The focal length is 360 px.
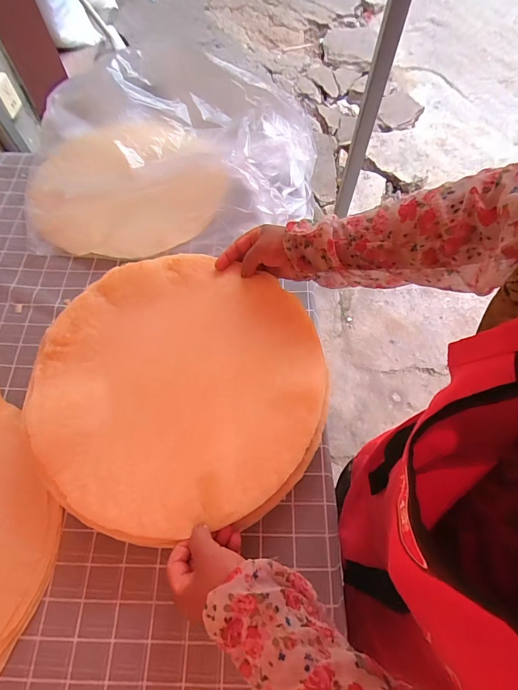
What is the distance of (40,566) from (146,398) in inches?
8.59

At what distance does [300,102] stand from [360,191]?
2.076 ft

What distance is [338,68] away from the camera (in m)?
1.978

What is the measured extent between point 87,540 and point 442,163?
78.05 inches

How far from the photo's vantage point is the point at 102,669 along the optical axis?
0.380m

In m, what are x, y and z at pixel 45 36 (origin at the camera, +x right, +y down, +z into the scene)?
(-0.715, -1.031, 1.217)

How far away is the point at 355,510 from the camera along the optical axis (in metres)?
0.622

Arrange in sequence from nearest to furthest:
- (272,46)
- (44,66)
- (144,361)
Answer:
(144,361) < (44,66) < (272,46)

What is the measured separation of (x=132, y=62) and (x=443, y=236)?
2.216 feet

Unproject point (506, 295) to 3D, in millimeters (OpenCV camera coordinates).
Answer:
(164, -33, 241)

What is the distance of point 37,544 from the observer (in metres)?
0.424

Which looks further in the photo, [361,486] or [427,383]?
[427,383]

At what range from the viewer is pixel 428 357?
1.329m

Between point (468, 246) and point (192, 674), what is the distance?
520 mm

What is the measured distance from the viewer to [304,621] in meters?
0.302

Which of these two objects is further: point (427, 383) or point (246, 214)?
point (427, 383)

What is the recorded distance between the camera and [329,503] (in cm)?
44.9

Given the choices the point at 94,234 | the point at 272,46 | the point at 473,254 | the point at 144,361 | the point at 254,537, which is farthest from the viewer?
the point at 272,46

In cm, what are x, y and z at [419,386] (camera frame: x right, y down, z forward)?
(56.1, 14.3, 127.1)

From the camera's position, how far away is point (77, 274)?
606mm

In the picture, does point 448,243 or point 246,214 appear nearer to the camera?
point 448,243

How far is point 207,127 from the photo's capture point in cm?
66.6

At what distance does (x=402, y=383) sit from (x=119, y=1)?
2607 millimetres
